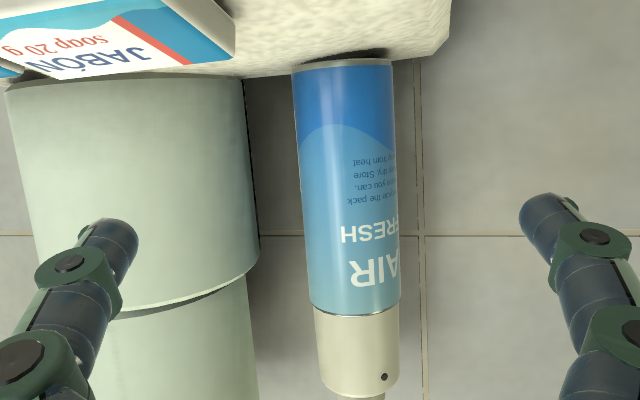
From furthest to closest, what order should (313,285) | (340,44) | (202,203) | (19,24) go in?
(313,285)
(202,203)
(340,44)
(19,24)

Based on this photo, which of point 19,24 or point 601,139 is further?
point 601,139

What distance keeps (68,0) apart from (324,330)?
179 millimetres

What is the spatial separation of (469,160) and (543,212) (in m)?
0.18

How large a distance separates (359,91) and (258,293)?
180mm

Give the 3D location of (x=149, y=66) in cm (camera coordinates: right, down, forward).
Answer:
(-5.2, -4.1, 13.3)

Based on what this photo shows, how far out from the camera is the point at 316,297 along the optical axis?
22.2 cm

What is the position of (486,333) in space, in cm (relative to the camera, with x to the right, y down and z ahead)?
(10.7, 8.6, 28.0)

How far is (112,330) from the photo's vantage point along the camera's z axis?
0.20m

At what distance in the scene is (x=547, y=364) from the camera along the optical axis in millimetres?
274

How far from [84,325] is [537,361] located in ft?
0.93

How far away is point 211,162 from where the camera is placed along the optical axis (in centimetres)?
20.4

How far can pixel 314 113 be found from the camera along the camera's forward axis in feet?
0.65

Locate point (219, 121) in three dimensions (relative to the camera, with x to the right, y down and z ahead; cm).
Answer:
(-4.8, -3.7, 20.7)

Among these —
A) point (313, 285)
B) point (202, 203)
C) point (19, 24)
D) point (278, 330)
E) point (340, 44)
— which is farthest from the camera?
point (278, 330)

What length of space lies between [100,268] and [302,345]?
0.26 meters

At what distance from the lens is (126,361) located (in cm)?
20.0

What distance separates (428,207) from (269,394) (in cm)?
18.9

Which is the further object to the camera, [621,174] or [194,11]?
[621,174]

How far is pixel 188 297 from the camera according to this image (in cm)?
20.4

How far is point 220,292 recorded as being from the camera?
0.22 metres

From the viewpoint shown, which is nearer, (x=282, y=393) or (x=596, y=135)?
(x=596, y=135)

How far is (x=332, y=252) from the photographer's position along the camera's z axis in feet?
0.68
